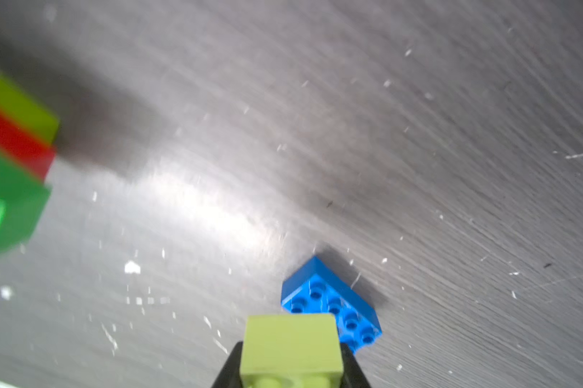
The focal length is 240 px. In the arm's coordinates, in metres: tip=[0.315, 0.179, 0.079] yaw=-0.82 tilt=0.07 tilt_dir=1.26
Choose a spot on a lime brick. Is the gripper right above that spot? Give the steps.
Lime brick: at (291, 334)
Spot straight below the gripper: (299, 354)
Offset right in the image ≈ -0.003 m
Offset up in the image ≈ 0.015 m
Image right, in the arm's axes = (cos(yaw), sin(yaw)) = (cos(-0.82), sin(-0.82)) = (0.682, -0.731)
Image up, in the arm's axes = (-sin(yaw), cos(yaw)) = (0.731, 0.682)
Move = offset right · image right + offset up · image up = -0.003 · (0.682, -0.731) + 0.015 · (0.731, 0.682) = (0.009, 0.012) m
New position = tip + move = (0.315, 0.179) + (0.009, 0.012) = (0.324, 0.191) m
Length of the move = √(0.009² + 0.012²) = 0.015 m
Lined up (within 0.02 m)? 0.015 < 0.02, so yes
